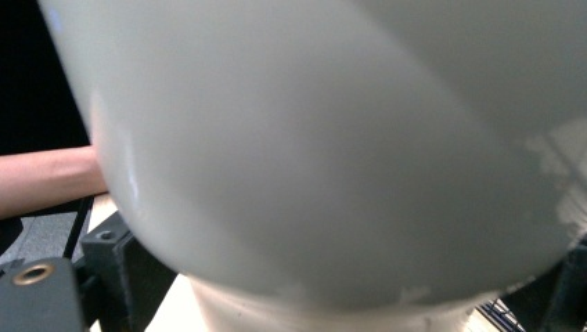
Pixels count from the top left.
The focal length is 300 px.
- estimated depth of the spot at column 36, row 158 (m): 0.284
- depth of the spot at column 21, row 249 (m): 1.211
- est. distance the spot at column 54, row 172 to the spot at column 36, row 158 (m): 0.021
